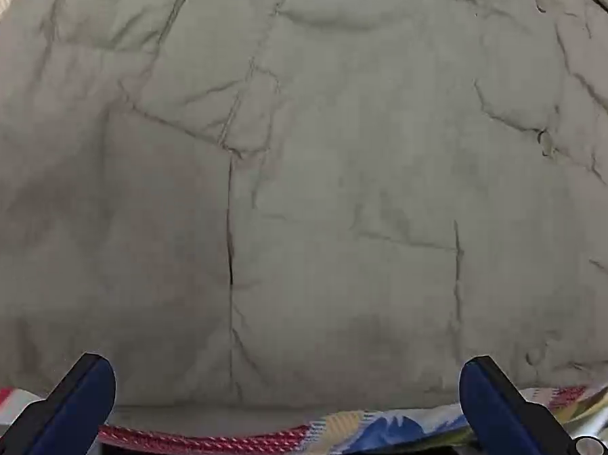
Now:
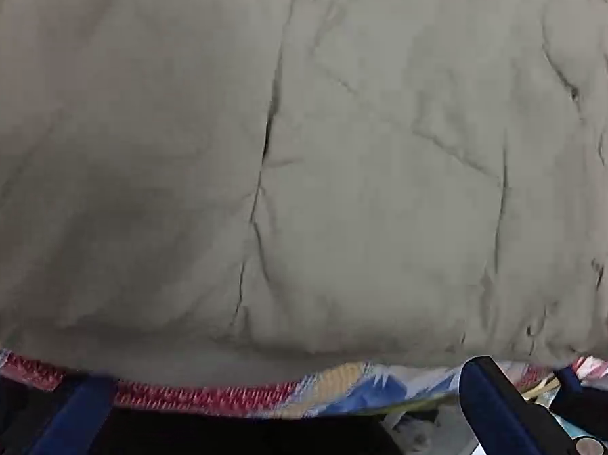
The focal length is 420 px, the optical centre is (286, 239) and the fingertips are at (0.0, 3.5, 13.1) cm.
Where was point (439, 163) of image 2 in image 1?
[381, 252]
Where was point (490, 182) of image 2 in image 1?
[440, 252]
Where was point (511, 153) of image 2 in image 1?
[460, 220]
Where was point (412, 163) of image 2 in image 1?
[354, 259]
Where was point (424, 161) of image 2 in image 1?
[366, 254]
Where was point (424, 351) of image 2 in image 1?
[405, 396]
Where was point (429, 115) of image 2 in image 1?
[366, 216]
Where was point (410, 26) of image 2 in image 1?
[336, 148]
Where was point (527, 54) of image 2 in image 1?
[463, 128]
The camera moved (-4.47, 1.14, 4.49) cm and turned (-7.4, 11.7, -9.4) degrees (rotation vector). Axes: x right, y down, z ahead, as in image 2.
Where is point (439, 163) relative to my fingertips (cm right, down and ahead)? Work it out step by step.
Match in image 1: (381, 252)
Lens distortion: small
Without the rotation = (381, 252) rotated by (7.4, -11.7, 9.4) degrees = (295, 206)
Parallax in x = 295 - 439 = -144 px
Pixels from centre = 295 - 286 = 9 px
Depth = (focal length * move right - pixels from centre * move ahead) / parallax = (420 * (-4.47) - 9 * 4.49) / (-144) = (-1877.4 - 40.41) / (-144) = -1917.81 / (-144) = 13.3 cm
Right of the camera: about 5.1 cm
Down from the camera: about -2.5 cm
From the fingertips = (right, down, depth) - fingertips = (5.1, -2.5, 13.3) - (0.0, 3.5, 13.1) = (5.1, -6.0, 0.2) cm
Between the fingers? no
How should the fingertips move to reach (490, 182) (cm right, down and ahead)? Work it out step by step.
Match in image 1: (440, 252)
Lens distortion: too large to triangulate
Estimated depth: about 14.1 cm
Right of the camera: about 7.6 cm
Down from the camera: about -2.1 cm
From the fingertips = (right, down, depth) - fingertips = (7.6, -2.1, 14.1) - (0.0, 3.5, 13.1) = (7.6, -5.6, 1.0) cm
Between the fingers? no
